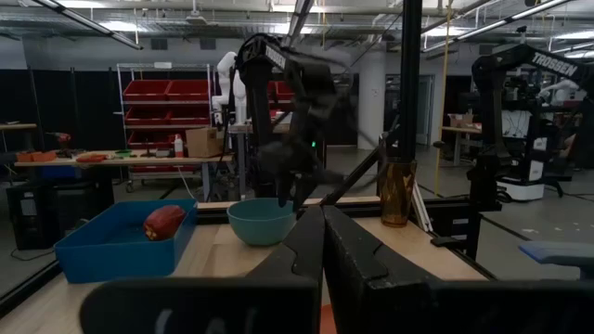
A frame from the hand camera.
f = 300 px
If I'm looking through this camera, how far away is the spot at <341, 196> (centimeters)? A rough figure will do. 79 centimeters from the camera.
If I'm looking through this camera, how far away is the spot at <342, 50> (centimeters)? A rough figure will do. 493 centimeters from the camera.
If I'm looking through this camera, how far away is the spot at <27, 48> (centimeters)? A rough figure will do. 442 centimeters from the camera.
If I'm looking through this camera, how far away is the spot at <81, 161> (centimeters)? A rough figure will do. 258 centimeters from the camera.
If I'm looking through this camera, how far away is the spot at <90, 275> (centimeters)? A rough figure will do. 49 centimeters from the camera.
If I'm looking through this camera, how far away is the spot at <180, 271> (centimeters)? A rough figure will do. 53 centimeters from the camera.
